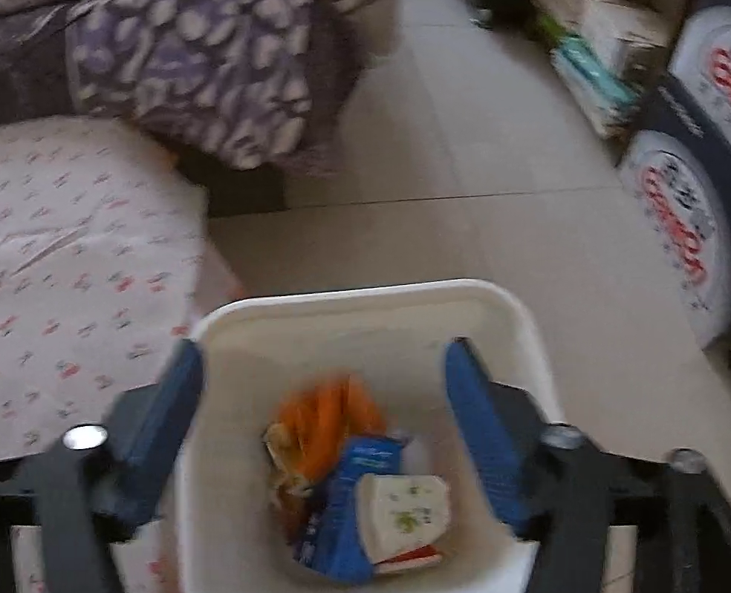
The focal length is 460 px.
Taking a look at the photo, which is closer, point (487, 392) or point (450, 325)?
point (487, 392)

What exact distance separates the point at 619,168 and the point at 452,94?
0.36 metres

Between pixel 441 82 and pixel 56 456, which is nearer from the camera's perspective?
pixel 56 456

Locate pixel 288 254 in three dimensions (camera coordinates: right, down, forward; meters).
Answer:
(-0.108, -0.059, 0.638)

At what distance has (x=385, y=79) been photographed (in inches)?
34.05

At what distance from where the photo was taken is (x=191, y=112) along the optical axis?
431 millimetres

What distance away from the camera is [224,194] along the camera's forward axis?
2.079 feet

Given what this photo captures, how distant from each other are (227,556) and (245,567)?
0.05 meters

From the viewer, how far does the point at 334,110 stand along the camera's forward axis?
0.51 metres

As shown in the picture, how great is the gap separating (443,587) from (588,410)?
31.1 cm

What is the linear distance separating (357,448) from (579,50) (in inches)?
31.31

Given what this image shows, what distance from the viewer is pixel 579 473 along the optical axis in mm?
71

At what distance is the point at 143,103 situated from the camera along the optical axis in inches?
16.73

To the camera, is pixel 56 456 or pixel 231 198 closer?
pixel 56 456

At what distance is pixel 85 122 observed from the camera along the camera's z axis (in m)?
0.40

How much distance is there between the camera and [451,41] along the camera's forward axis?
0.96 m

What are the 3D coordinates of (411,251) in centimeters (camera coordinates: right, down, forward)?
(6.5, -6.3, 64.5)

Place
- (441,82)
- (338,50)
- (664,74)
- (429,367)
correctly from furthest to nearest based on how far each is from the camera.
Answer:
(441,82)
(664,74)
(338,50)
(429,367)

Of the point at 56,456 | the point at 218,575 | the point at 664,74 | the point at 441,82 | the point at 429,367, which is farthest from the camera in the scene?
the point at 441,82

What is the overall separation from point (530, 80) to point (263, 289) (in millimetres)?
737

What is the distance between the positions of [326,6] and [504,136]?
45.5 centimetres

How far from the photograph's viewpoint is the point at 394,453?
16.67 inches

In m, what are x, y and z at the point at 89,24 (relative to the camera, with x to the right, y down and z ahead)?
(-0.300, -0.289, 0.367)
